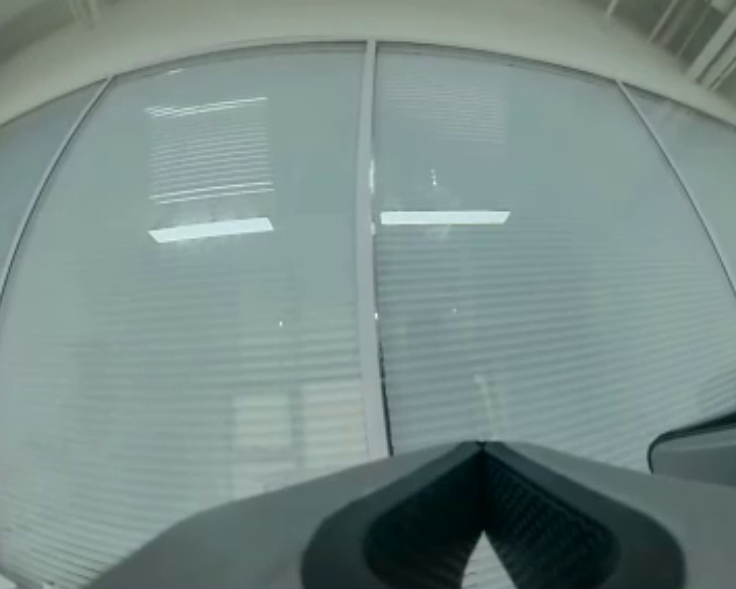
range to the spot at x=606, y=287 (cm) = 55
the spot at x=683, y=166 or the spot at x=384, y=449 in front = spot at x=384, y=449
the spot at x=386, y=71 z-depth (cm) = 86
the spot at x=343, y=428 depth from viewpoint (cm) = 50
straight-line distance the spot at x=384, y=449 to the spot at x=687, y=100 (cm) = 197
the spot at x=687, y=100 distance from lens (cm) = 85
distance the spot at x=251, y=357 to the spot at x=606, y=287 (cm) = 73
